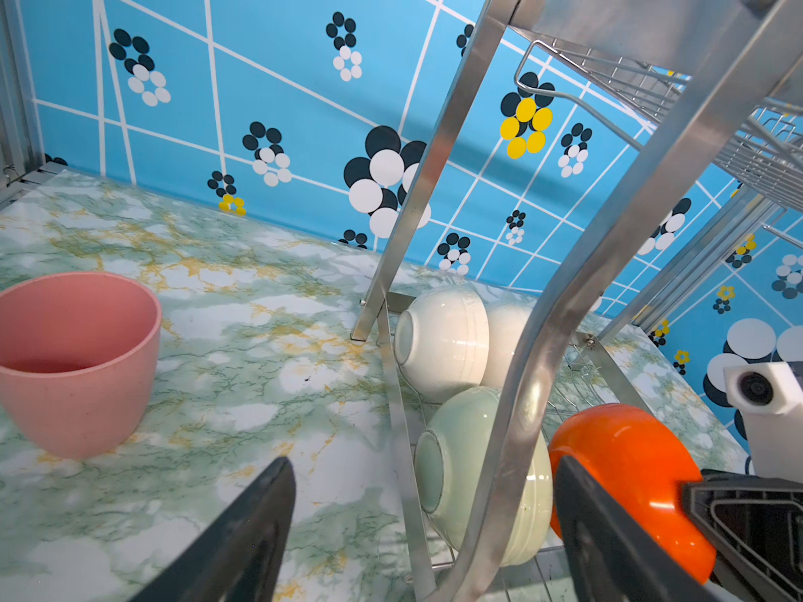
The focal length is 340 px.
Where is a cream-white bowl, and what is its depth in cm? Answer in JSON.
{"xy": [440, 341], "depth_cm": 31.4}
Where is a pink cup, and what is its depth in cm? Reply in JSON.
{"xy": [62, 337], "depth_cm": 23.0}
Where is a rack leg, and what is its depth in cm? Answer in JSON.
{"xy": [481, 44], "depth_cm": 25.9}
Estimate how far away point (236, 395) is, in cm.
31.4
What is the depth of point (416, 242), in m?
0.651
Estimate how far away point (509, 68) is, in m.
0.517
